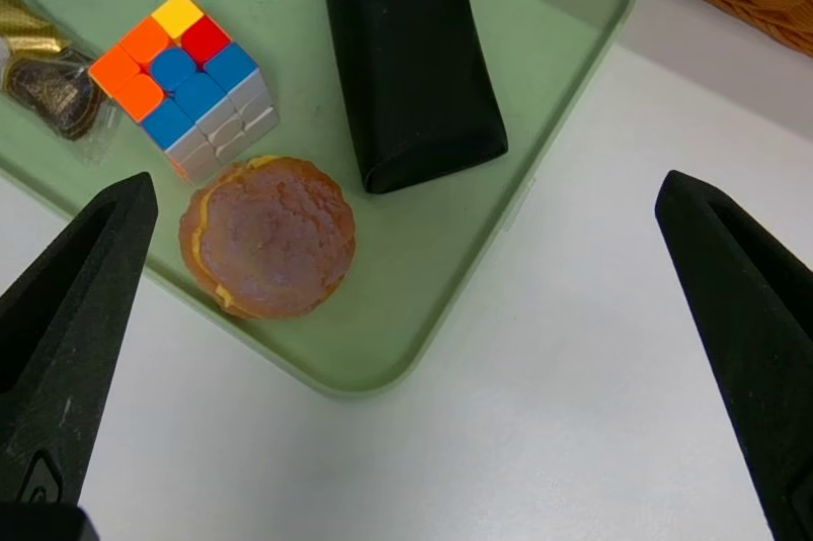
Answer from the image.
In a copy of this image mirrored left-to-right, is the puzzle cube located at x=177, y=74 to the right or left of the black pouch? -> right
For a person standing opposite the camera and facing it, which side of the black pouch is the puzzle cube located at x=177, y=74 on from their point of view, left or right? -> right
